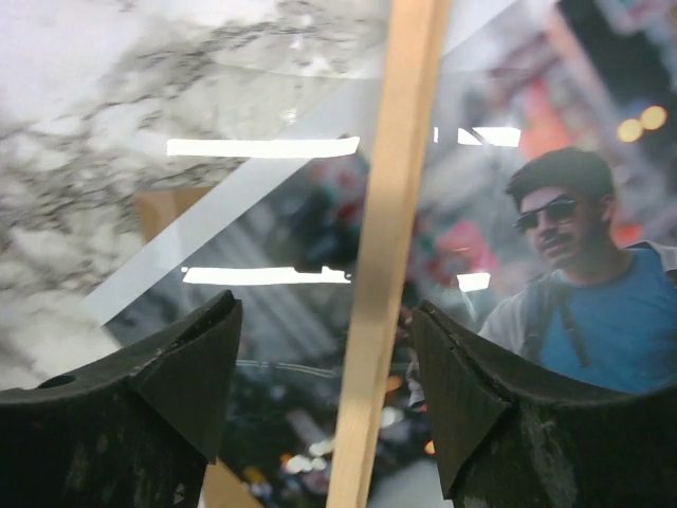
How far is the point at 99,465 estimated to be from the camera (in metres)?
0.065

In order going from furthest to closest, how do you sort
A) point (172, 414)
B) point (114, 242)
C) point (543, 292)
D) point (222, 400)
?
point (114, 242) > point (543, 292) > point (222, 400) > point (172, 414)

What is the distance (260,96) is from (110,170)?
0.270 ft

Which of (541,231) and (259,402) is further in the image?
(259,402)

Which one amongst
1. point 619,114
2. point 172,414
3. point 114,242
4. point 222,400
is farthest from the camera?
point 114,242

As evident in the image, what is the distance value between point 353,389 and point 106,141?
0.528ft

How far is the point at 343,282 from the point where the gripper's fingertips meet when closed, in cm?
4.4

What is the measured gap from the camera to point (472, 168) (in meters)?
0.170

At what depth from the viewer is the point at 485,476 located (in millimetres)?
77

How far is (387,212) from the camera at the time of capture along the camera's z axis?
16.1cm

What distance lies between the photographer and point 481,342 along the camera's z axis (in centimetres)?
10.3

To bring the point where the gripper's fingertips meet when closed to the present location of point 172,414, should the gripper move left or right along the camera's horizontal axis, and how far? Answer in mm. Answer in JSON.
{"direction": "left", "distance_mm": 32}

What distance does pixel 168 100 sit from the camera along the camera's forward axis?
0.182 meters

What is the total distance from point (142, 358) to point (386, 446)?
16.3 centimetres

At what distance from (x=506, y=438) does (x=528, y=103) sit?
0.137 m

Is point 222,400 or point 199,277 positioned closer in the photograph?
point 222,400

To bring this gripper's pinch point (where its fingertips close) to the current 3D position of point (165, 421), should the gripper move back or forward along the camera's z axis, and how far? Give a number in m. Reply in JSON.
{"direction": "back", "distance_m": 0.060}

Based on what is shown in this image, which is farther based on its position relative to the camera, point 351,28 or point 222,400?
point 351,28

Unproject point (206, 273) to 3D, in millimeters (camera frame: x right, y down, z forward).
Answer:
(-65, 8, 200)

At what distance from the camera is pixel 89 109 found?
0.617ft

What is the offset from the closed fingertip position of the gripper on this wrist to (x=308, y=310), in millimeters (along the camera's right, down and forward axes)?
(-10, 6, 50)

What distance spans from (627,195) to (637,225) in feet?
0.046

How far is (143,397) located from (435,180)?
13.6 cm

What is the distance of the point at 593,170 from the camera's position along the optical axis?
0.540 ft

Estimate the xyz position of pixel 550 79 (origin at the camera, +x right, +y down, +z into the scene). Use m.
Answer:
(0.080, -0.068, 0.157)

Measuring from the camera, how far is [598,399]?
0.062 m

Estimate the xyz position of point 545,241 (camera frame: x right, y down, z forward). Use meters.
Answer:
(0.087, -0.006, 0.176)
